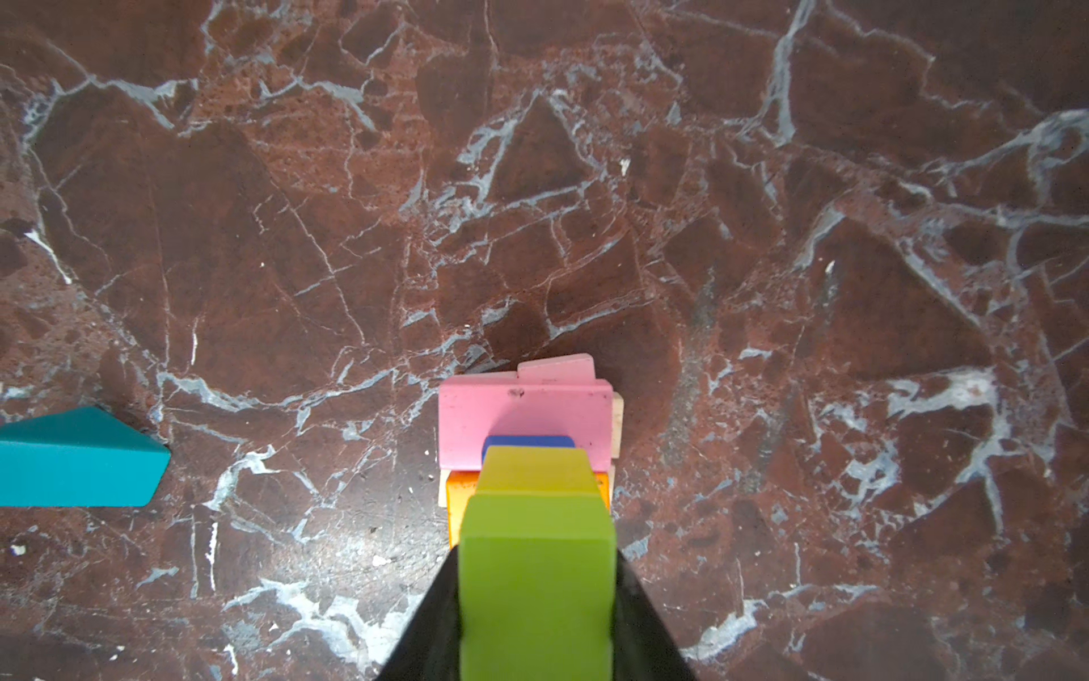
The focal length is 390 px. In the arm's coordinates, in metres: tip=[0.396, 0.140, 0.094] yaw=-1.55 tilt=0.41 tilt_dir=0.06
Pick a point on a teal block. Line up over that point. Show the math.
Teal block: pixel (81, 452)
Going straight down, the gripper lands at: (526, 563)
Offset right in the image ≈ -0.186 m
Offset up in the image ≈ 0.004 m
Image right, in the arm's axes = (cos(yaw), sin(yaw)) = (cos(-1.55), sin(-1.55)) = (0.021, -1.000)
Image up, in the arm's axes = (-sin(yaw), cos(yaw)) = (1.000, 0.021)
Move = offset right * image right + offset up * image up = -0.186 * (0.021, -1.000) + 0.004 * (1.000, 0.021) = (0.000, 0.186) m
Goal = tip + move = (0.396, 0.140) + (0.000, 0.186) = (0.396, 0.326) m
Distance to move = sqrt(0.000^2 + 0.186^2) = 0.186 m
Lined up already (within 0.02 m)? 0.186 >= 0.02, so no
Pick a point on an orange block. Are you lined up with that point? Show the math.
Orange block: pixel (463, 478)
Going straight down, the gripper lands at: (526, 563)
Offset right in the image ≈ -0.023 m
Offset up in the image ≈ 0.002 m
Image right, in the arm's axes = (cos(yaw), sin(yaw)) = (cos(-1.55), sin(-1.55)) = (0.021, -1.000)
Image up, in the arm's axes = (-sin(yaw), cos(yaw)) = (1.000, 0.021)
Move = offset right * image right + offset up * image up = -0.023 * (0.021, -1.000) + 0.002 * (1.000, 0.021) = (0.002, 0.023) m
Goal = tip + move = (0.396, 0.140) + (0.002, 0.023) = (0.398, 0.163) m
Distance to move = sqrt(0.002^2 + 0.023^2) = 0.023 m
Lined up (within 0.02 m)? 0.023 >= 0.02, so no
